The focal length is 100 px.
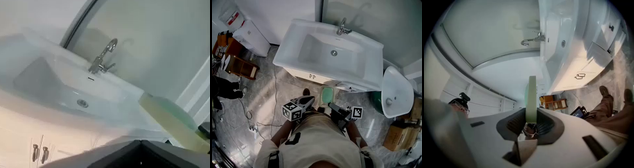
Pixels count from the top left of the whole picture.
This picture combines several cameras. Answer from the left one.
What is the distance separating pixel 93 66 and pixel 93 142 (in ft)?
1.487

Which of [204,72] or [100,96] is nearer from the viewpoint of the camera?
[100,96]

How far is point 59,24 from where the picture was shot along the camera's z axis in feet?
1.958

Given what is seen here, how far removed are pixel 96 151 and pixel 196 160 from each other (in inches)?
3.25

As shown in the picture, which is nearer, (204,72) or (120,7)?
(120,7)

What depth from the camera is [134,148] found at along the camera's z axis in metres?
0.084

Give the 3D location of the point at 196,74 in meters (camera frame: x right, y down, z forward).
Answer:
(1.270, -0.156, 1.104)

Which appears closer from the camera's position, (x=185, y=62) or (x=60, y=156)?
(x=60, y=156)

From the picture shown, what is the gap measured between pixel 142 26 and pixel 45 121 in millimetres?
906

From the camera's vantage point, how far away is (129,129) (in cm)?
36.2

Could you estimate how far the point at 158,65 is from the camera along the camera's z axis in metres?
0.969

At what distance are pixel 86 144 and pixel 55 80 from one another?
0.387 meters

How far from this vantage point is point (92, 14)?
2.370ft

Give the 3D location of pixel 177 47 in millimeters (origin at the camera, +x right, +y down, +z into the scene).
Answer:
(746, -419, 901)

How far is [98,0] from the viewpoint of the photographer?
2.241 feet

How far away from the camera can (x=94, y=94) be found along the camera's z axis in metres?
0.702

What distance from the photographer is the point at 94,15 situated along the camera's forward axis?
2.388 ft
